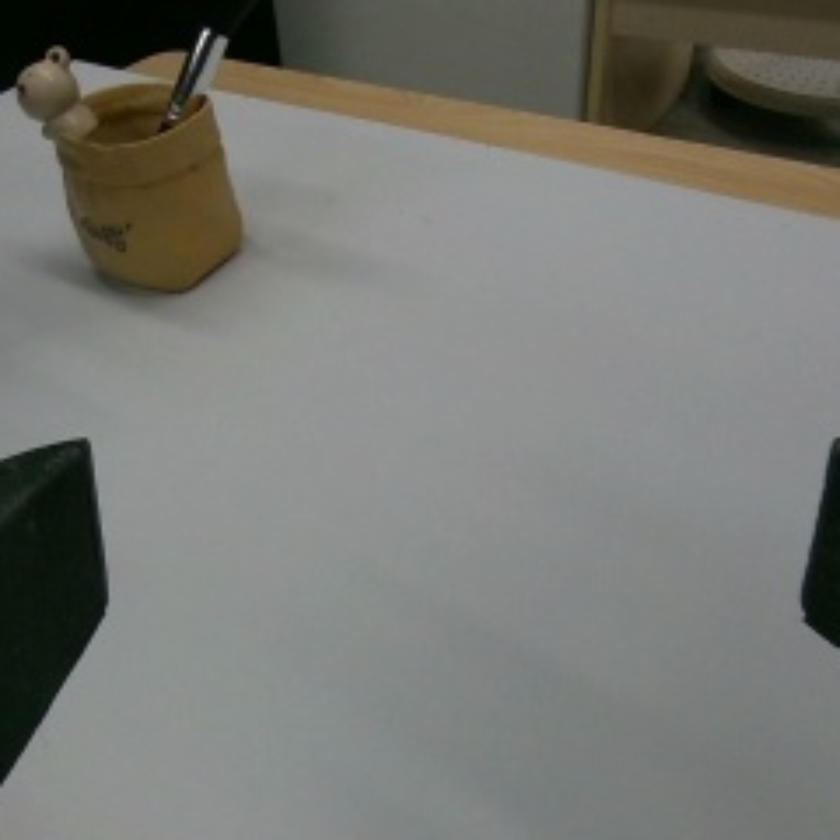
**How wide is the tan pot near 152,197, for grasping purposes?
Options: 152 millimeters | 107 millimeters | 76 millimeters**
76 millimeters

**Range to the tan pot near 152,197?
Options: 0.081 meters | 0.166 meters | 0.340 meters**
0.340 meters

